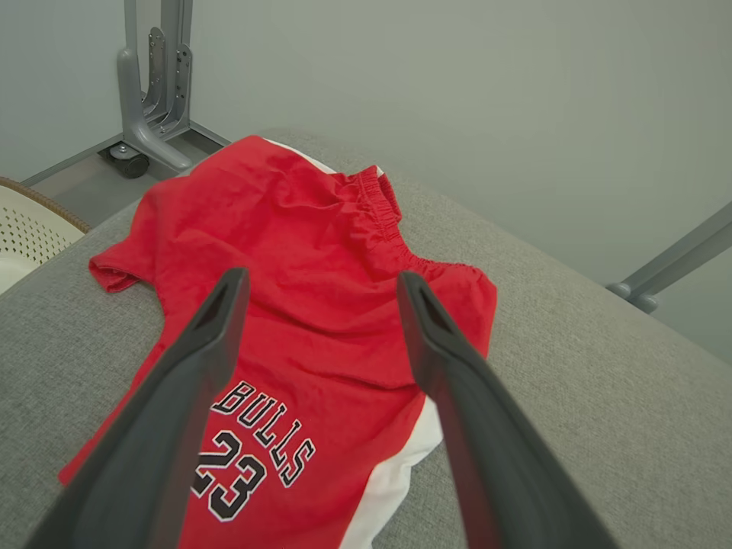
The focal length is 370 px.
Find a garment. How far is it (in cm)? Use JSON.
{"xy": [323, 425], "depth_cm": 19.0}
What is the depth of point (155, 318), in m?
0.209
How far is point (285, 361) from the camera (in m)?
0.205
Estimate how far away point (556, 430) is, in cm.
23.2
